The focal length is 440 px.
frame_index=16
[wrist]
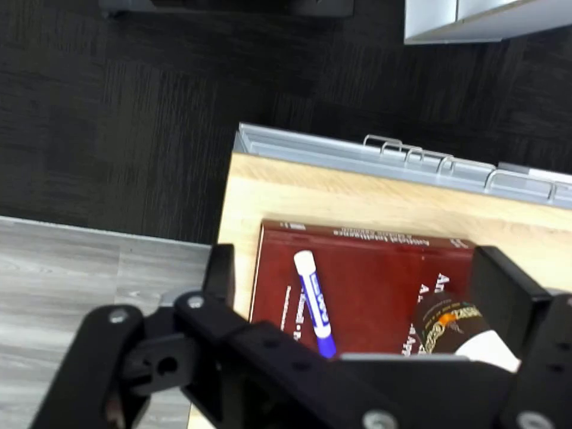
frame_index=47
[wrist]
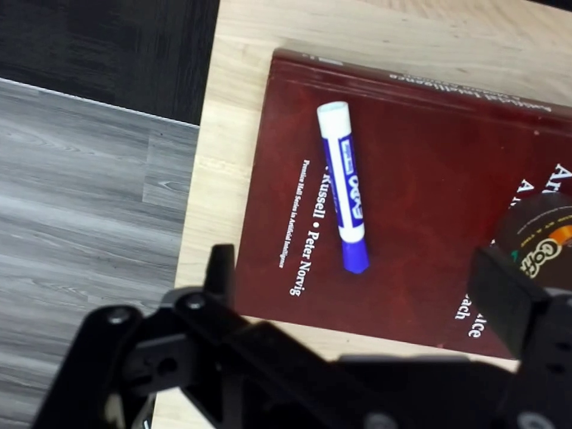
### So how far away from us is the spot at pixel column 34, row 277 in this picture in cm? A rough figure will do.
Around 144 cm

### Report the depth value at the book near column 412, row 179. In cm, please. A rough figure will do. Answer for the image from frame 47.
Around 29 cm

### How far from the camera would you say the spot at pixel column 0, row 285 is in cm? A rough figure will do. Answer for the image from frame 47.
Around 145 cm

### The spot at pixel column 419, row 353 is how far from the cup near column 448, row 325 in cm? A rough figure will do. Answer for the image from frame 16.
Around 10 cm

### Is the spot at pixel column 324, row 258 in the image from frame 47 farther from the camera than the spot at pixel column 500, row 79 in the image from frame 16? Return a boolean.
False

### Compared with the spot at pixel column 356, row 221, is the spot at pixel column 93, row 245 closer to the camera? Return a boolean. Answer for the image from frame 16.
False

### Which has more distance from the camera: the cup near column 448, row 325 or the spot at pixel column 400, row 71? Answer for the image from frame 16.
The spot at pixel column 400, row 71

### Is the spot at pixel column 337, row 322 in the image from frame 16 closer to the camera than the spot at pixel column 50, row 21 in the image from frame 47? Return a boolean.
True

